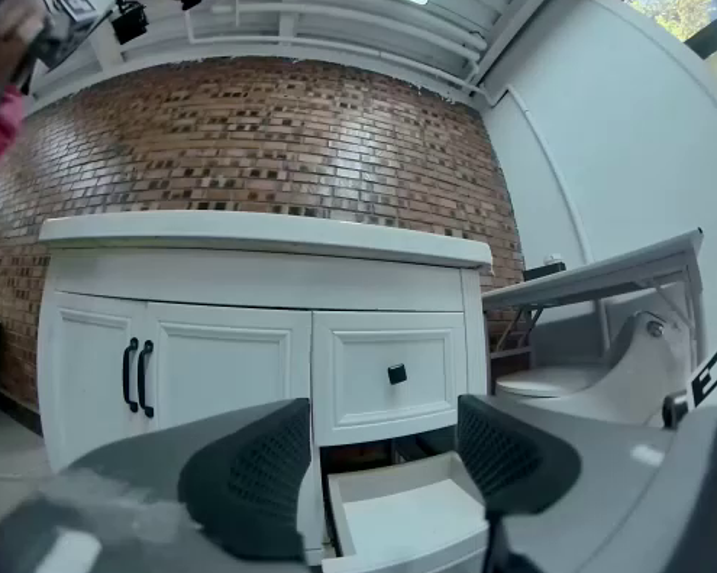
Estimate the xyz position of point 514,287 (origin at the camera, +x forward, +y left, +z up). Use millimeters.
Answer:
(507, -422, -3)

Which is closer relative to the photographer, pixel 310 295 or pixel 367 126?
pixel 310 295

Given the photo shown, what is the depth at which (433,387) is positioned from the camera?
1.199 ft

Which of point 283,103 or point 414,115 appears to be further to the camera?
point 414,115

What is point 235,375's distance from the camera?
314 millimetres

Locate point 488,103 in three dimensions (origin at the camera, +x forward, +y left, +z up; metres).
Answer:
(1.070, -0.863, 1.261)

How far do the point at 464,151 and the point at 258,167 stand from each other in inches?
41.85

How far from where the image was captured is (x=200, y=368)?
0.999 ft

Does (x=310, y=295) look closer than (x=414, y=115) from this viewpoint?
Yes

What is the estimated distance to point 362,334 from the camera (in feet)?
1.176

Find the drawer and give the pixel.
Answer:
(412, 550)

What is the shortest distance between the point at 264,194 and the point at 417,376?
0.799 m

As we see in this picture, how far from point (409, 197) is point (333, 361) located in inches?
30.78

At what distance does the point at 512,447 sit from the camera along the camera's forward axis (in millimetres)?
47

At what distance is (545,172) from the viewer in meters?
0.792

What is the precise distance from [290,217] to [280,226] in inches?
0.84

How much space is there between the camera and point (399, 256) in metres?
0.373

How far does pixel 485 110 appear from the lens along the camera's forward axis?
3.679 ft
